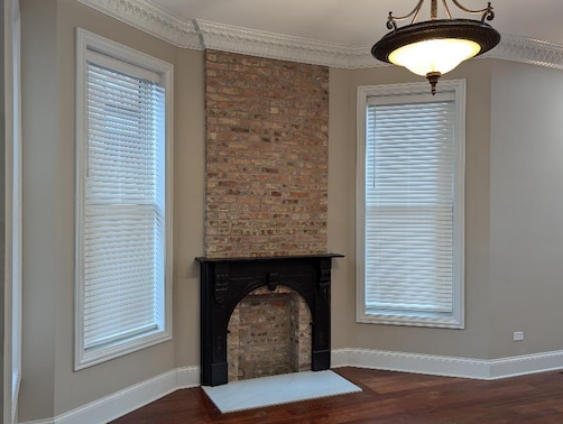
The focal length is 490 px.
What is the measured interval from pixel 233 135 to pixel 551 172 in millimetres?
3035

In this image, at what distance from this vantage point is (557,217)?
4.79 m

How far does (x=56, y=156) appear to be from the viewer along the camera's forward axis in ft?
10.0

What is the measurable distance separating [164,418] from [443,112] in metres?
3.54

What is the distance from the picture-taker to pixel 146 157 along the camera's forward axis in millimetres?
3847

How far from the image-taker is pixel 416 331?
15.1ft

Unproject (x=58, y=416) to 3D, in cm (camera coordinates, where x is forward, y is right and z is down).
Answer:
(305, -141, 130)

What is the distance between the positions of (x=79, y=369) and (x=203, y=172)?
180cm

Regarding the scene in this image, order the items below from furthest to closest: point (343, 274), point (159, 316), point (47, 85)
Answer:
point (343, 274), point (159, 316), point (47, 85)

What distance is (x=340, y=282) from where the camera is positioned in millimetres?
4699

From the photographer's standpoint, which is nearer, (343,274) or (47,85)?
(47,85)

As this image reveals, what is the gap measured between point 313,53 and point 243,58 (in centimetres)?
68

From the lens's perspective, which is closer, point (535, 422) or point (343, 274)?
point (535, 422)

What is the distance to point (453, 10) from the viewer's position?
12.6 ft

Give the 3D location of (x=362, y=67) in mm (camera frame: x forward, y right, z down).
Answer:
(4691, 766, -1361)

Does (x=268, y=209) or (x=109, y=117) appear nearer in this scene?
(x=109, y=117)

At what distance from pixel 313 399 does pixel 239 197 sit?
1.75 metres

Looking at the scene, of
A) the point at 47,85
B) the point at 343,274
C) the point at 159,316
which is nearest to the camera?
the point at 47,85

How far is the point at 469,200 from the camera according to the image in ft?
14.8

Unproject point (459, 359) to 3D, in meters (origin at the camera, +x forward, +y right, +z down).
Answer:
(4.51, 1.62, 1.34)

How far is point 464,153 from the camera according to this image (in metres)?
4.50

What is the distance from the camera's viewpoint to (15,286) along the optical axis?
266 cm

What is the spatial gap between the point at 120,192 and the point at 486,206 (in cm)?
316
